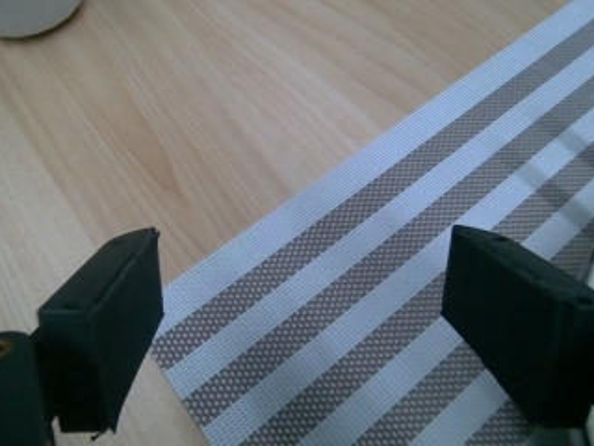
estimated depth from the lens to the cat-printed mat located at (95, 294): Cat-printed mat not visible.
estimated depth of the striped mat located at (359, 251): 16.1 centimeters.
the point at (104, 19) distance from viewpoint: 19.8 centimeters.
